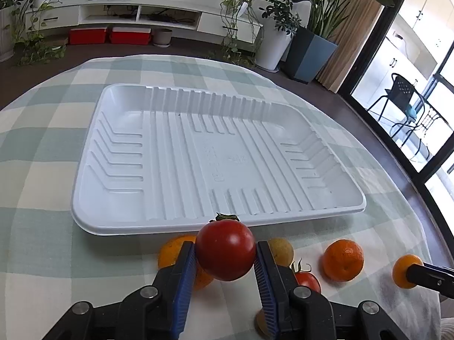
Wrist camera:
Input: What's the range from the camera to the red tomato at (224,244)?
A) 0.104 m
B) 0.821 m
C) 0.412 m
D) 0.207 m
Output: A
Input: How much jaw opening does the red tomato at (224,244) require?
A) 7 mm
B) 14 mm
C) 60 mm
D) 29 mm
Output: D
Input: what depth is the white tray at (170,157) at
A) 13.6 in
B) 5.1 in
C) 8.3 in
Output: C
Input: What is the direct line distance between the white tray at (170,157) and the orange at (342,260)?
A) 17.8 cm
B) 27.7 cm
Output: A
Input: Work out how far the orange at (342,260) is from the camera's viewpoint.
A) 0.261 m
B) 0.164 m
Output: B
